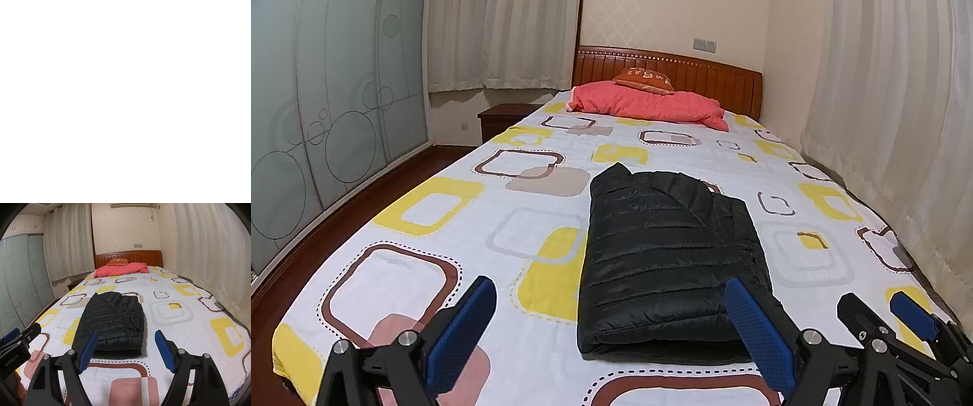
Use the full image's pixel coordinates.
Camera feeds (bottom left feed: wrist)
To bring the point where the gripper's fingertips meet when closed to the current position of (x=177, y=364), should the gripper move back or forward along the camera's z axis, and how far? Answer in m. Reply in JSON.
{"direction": "back", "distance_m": 0.064}

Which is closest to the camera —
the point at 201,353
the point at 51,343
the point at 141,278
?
the point at 201,353

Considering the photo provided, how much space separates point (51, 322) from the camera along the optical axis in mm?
513

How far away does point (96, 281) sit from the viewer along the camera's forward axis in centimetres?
129.9

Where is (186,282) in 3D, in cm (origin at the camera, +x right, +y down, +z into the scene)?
(70.0, -31.6, 93.7)

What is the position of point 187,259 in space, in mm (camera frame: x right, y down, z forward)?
(713, -575, 840)

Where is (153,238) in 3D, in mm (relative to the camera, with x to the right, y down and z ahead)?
(577, -1546, 1607)

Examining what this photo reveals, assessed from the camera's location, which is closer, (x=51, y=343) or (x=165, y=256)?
(x=51, y=343)

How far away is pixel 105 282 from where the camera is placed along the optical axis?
116.6 centimetres

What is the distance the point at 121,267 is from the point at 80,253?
108.6 centimetres

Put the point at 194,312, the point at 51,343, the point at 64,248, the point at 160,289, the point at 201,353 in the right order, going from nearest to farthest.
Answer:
the point at 201,353, the point at 51,343, the point at 194,312, the point at 160,289, the point at 64,248

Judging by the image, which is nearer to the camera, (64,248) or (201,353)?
(201,353)

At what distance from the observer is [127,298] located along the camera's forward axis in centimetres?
47.6

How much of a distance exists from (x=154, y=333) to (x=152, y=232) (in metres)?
2.146

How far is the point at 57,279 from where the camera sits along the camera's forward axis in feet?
6.426

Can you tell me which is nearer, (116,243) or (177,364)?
(177,364)

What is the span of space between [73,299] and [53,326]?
391 mm

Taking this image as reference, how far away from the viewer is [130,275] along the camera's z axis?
4.551ft

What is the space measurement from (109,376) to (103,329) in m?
0.158

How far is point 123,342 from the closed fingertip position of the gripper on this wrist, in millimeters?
149

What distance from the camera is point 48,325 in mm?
493

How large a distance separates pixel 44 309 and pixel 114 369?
103.14 inches

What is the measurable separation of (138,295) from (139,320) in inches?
15.83

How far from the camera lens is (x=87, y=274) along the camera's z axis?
2.000 metres

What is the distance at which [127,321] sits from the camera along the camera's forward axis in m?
0.322

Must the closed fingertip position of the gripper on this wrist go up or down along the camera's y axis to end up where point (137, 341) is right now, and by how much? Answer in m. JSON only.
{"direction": "down", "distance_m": 0.060}

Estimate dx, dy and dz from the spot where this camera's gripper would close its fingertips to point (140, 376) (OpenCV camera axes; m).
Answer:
(0.040, 0.169, 0.108)
